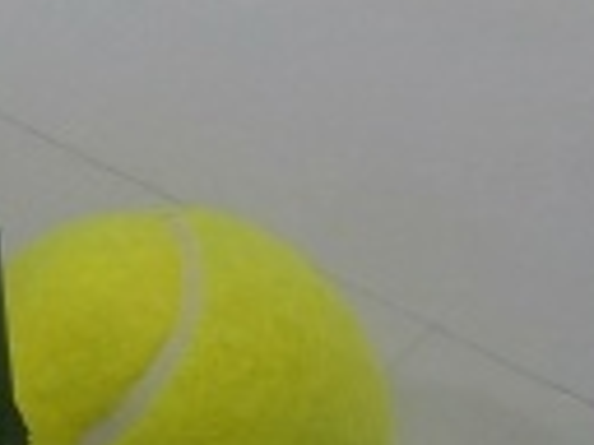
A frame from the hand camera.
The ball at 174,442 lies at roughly 0.12 metres from the camera.
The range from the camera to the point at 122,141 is 0.28 metres.
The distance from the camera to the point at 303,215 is 0.24 metres.
